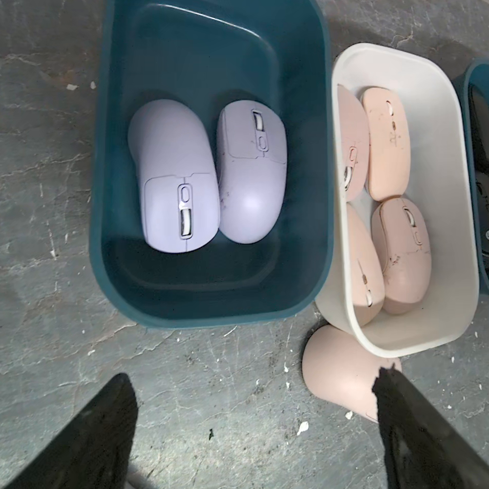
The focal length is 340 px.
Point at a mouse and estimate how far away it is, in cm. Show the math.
Position in the image: (168, 134)
Endpoints: (138, 181), (215, 168)
Size in pixels = sqrt((215 - 138)^2 + (181 - 168)^2) = 78 px
Real size ≈ 5.4 cm
Distance = focal length * real size / size in pixels = 340 * 5.4 / 78 = 23.5 cm
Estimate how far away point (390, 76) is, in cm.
34.6
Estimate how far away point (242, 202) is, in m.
0.267
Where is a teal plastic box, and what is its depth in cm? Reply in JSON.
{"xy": [215, 28], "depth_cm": 30.1}
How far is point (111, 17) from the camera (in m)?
0.205
